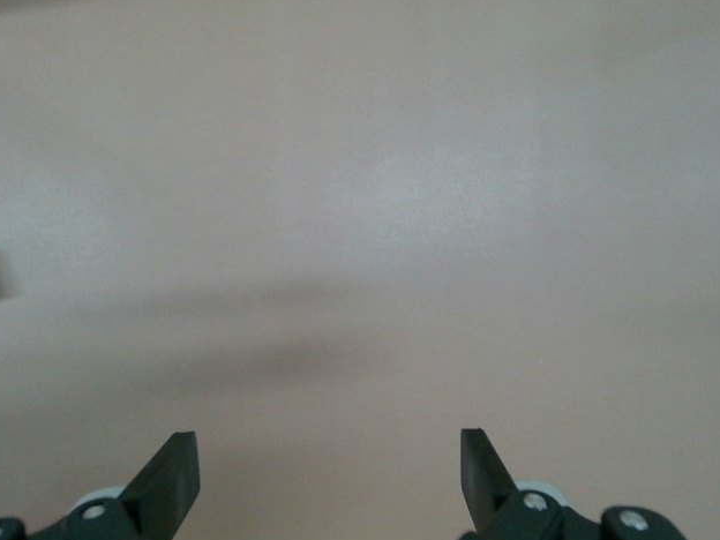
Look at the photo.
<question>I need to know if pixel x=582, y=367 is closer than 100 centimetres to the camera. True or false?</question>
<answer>True</answer>
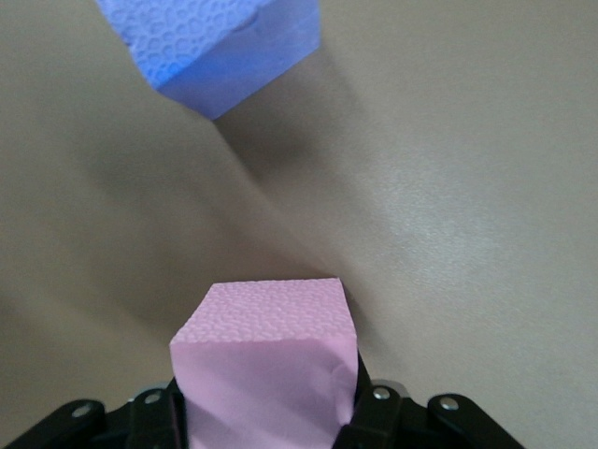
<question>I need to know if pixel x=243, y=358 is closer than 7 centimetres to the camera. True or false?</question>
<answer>False</answer>
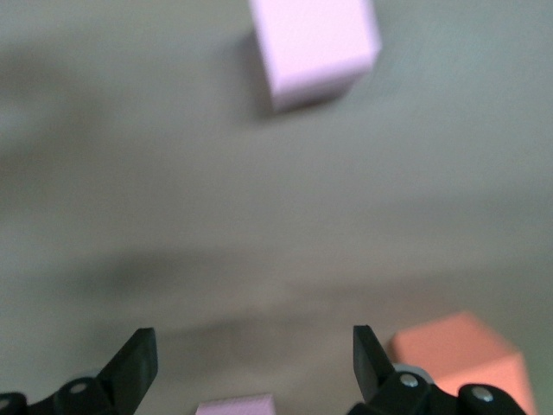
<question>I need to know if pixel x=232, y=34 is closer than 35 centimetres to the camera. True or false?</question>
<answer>True</answer>
